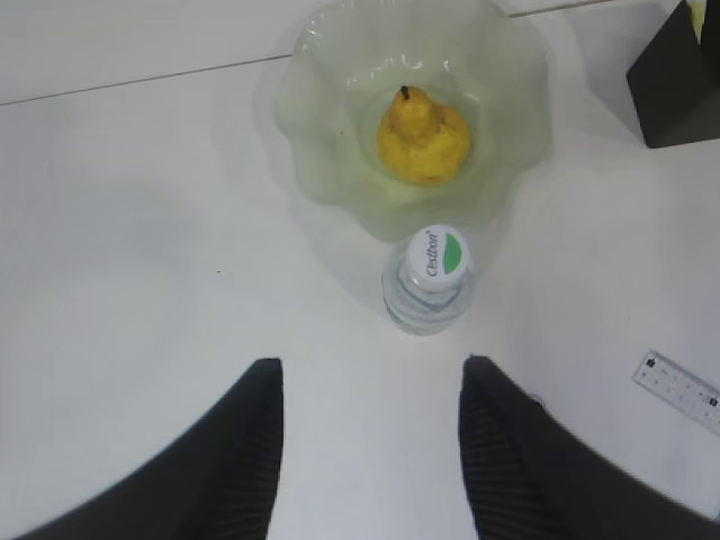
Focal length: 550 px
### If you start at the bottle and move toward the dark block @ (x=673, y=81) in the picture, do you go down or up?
up

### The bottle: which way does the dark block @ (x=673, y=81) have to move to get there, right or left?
left

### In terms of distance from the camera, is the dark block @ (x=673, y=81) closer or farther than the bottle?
farther

